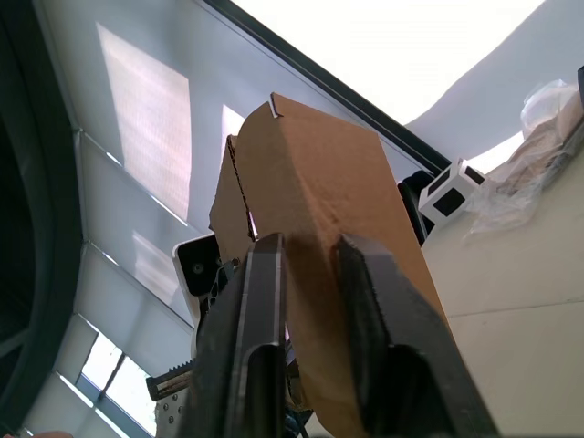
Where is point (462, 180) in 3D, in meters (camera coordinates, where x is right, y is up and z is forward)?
(0.321, 0.066, 0.673)

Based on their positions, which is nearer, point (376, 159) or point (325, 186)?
point (325, 186)

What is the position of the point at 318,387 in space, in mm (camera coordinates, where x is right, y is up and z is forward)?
(8, -48, 99)

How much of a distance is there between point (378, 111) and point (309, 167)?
972mm

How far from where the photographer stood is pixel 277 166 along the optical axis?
11.0 centimetres

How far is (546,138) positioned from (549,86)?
0.117m

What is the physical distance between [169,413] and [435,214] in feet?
2.082

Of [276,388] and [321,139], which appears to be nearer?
[276,388]

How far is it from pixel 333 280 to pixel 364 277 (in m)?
0.021

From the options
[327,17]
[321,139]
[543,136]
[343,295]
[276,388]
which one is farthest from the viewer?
[327,17]

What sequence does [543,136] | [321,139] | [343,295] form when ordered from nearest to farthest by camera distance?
[343,295] → [321,139] → [543,136]

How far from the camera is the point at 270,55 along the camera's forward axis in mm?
972

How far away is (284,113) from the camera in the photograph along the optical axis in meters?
0.112

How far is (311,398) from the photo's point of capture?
101mm

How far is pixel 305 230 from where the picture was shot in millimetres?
101

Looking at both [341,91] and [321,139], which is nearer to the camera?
[321,139]

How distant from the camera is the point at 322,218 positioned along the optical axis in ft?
0.330

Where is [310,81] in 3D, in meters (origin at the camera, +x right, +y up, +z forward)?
(0.050, 0.357, 0.959)

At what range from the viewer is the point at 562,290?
0.316 metres

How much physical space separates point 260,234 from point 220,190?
0.050m

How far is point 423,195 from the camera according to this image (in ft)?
2.519

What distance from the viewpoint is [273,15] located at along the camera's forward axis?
38.99 inches

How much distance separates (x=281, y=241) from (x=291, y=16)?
1.020 m
